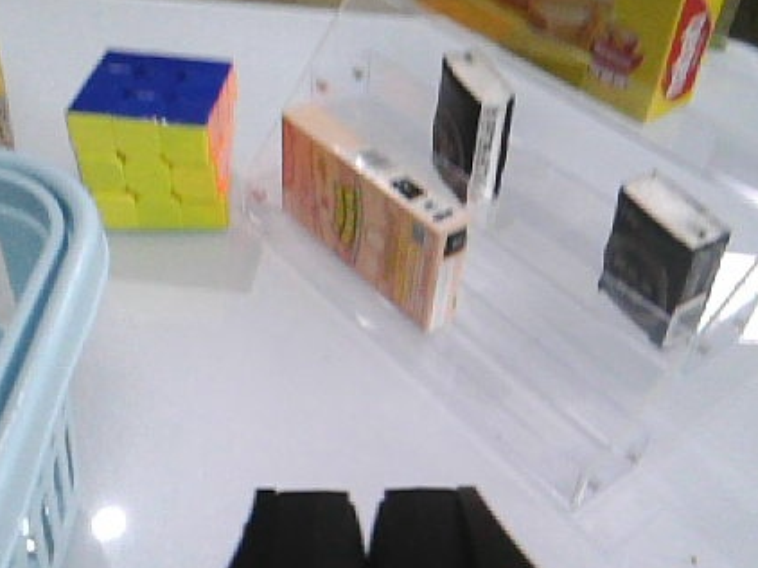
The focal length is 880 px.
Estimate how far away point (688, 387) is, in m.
0.530
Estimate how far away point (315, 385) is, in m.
0.515
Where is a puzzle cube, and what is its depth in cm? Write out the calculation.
Position in the image: (149, 117)
Endpoints: (144, 227), (154, 57)
Apparent size = sqrt((154 - 144)**2 + (227 - 57)**2) = 170 px
Physical size ~ 11.3 cm
Distance = focal length * physical size / apparent size = 880 * 11.3 / 170 = 58.5 cm
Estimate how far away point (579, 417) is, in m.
0.507
